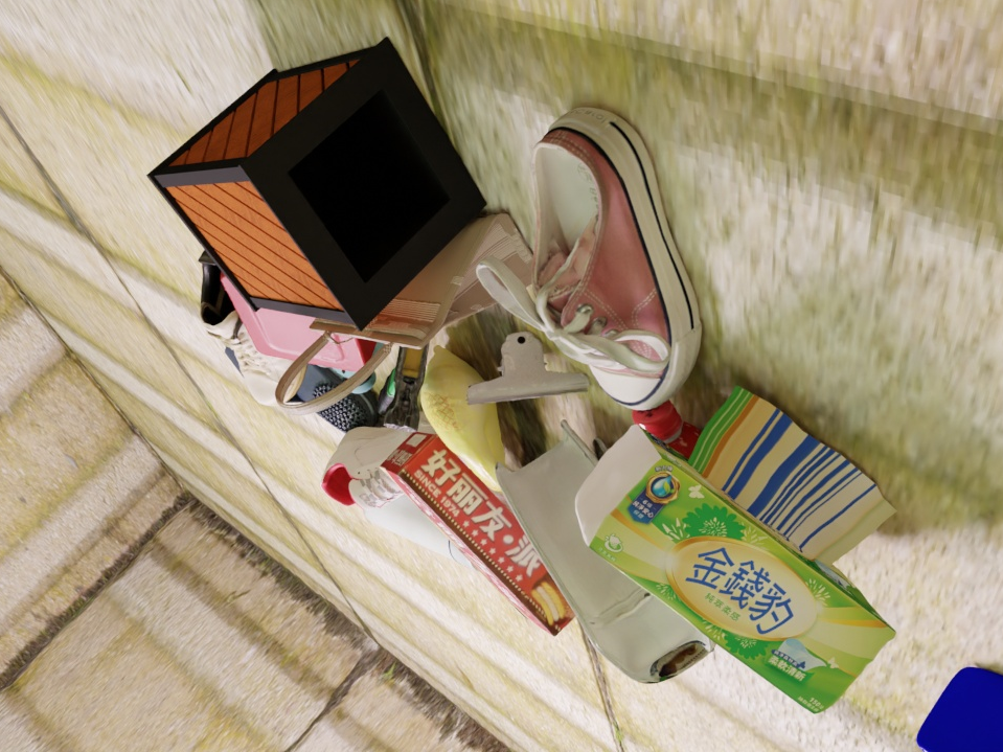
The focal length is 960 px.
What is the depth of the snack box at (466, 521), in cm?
100.1
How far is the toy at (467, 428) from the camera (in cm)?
92.0
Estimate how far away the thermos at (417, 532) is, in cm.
118.2
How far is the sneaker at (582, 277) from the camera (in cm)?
61.1
